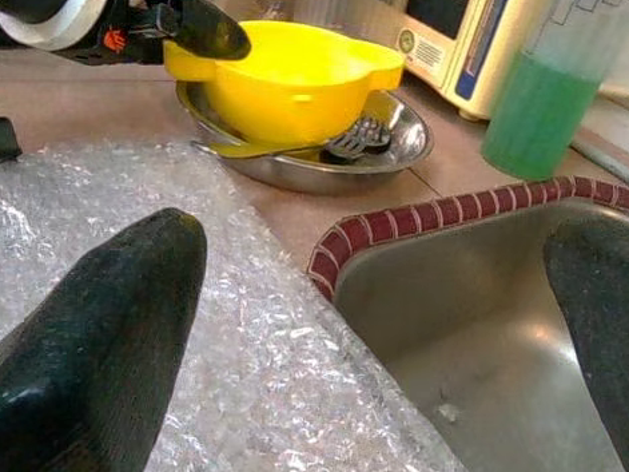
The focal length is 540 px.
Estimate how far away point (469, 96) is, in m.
0.421
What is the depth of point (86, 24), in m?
0.229
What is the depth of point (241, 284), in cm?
20.6
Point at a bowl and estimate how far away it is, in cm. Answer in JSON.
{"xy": [301, 87], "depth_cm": 28.6}
